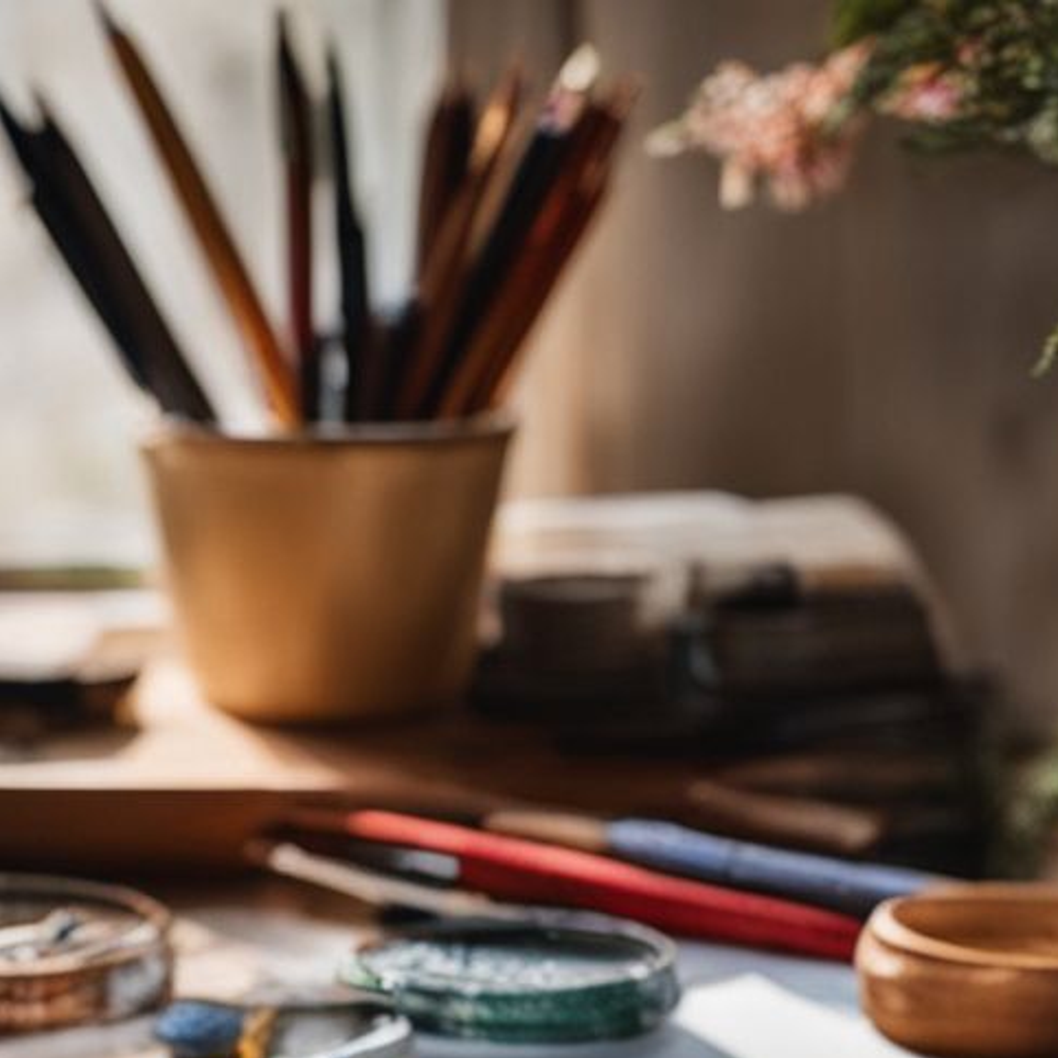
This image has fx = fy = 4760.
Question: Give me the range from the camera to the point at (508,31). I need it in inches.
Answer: 47.4 inches

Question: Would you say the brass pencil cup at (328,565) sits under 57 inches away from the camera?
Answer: yes

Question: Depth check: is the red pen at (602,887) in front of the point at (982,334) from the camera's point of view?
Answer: yes

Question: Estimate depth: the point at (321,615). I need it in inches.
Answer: 41.7 inches

